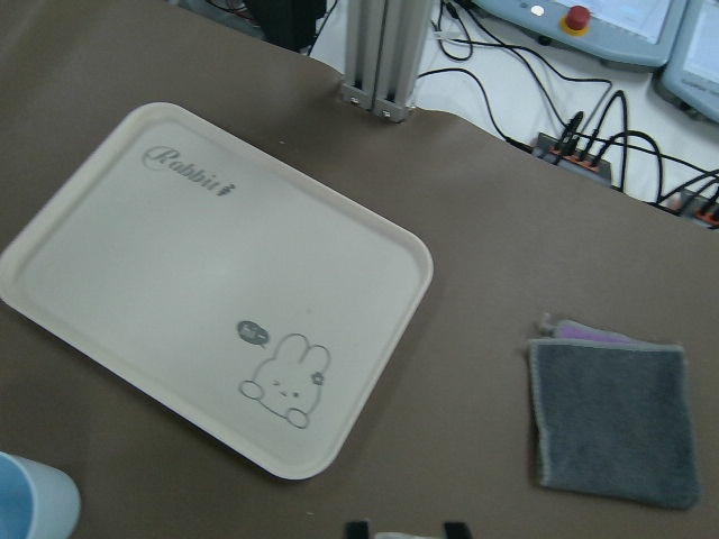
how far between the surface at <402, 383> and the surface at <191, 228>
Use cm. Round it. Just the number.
22

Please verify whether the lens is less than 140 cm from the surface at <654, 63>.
Yes

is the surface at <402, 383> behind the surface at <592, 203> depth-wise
No

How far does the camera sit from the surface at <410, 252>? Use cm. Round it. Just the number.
45

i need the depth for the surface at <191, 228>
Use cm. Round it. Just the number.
45

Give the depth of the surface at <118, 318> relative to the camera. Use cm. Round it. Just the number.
42

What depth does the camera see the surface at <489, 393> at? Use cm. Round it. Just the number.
41

